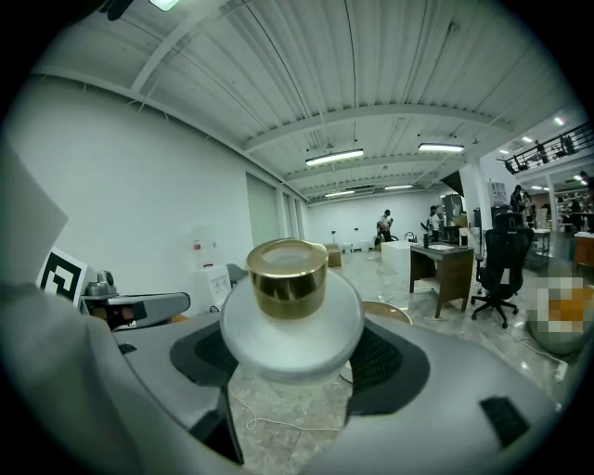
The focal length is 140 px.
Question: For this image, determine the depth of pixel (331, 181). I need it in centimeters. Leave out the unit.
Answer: 477.5

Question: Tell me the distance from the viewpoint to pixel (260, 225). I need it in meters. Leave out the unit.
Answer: 3.169

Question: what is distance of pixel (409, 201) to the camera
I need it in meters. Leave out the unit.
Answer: 4.750

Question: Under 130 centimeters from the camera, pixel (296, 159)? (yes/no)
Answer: no

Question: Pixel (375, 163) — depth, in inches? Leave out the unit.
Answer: 125.2

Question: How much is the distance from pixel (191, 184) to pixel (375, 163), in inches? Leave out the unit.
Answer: 157.8

